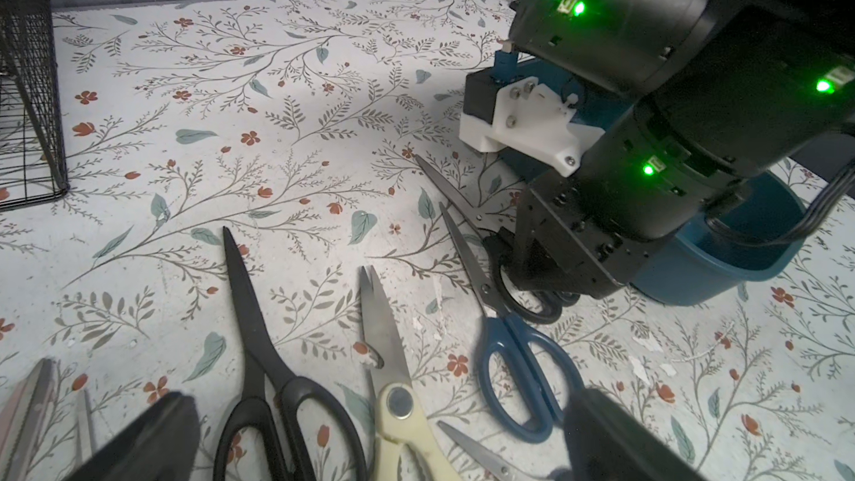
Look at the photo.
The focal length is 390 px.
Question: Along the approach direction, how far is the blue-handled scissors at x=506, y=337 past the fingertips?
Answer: about 12.2 cm

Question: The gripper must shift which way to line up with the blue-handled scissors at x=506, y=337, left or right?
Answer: right

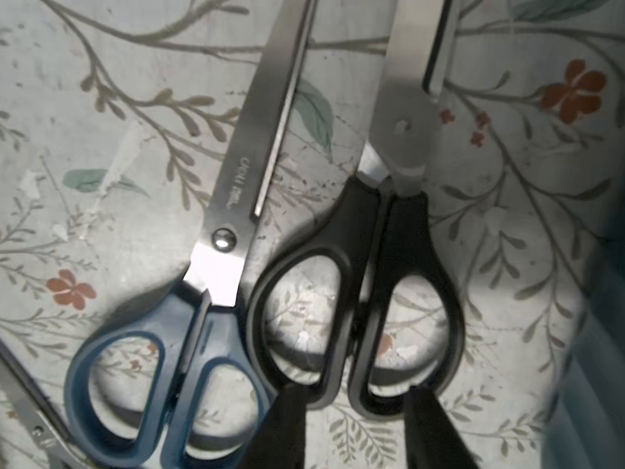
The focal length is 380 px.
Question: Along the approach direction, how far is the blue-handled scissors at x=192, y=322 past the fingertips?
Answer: about 2.5 cm

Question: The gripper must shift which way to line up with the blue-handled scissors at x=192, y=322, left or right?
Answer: left

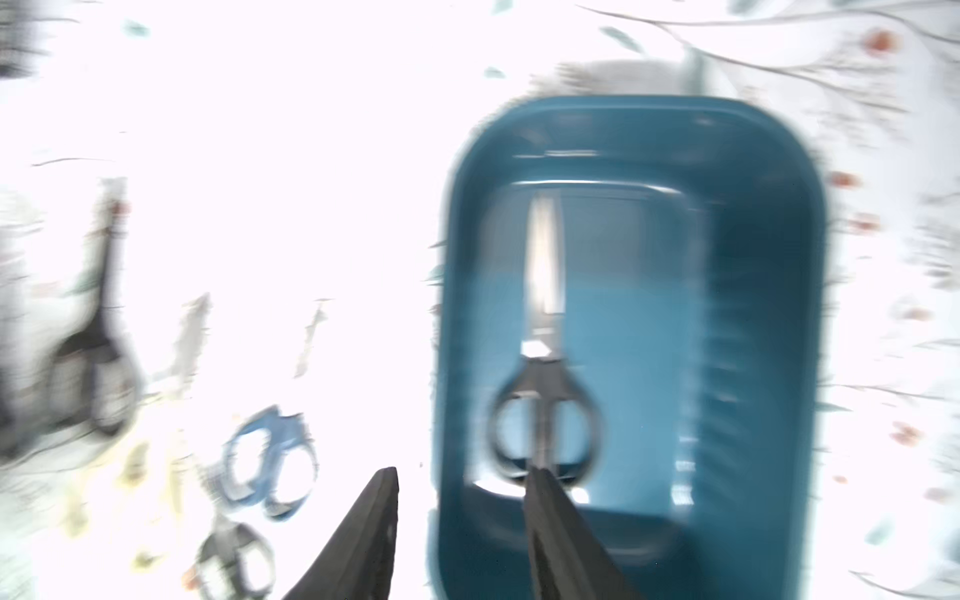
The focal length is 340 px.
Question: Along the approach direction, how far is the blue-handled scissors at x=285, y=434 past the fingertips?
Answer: about 11.0 cm

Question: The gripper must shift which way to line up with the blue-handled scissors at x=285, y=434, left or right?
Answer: left

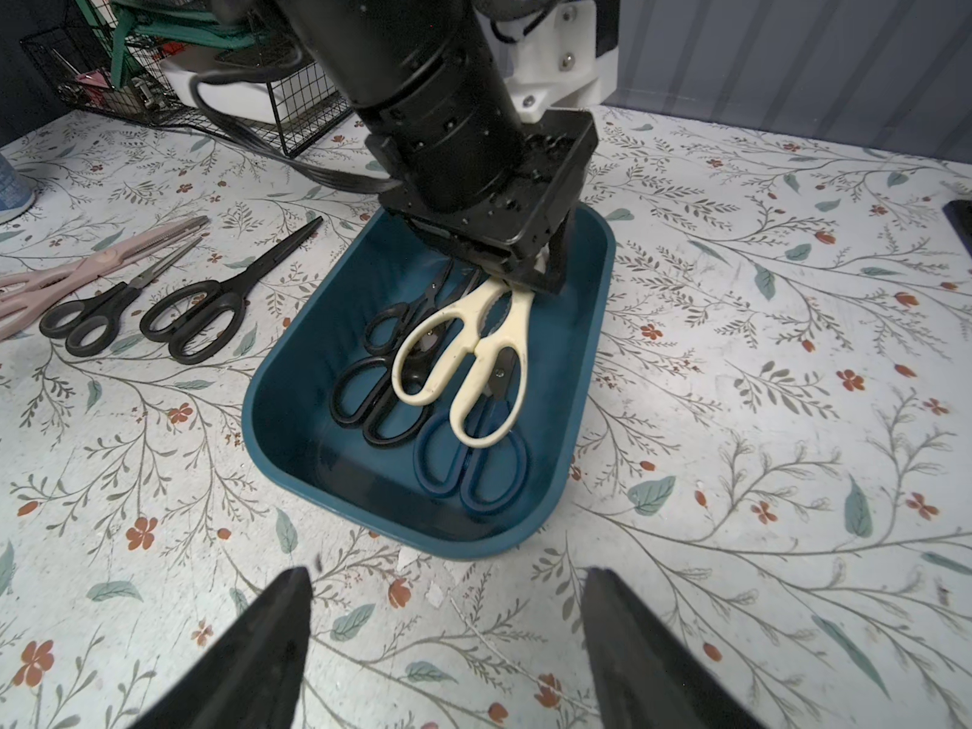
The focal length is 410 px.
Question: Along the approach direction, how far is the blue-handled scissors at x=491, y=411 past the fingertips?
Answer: about 15.9 cm

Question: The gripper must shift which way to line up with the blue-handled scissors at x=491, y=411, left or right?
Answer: right

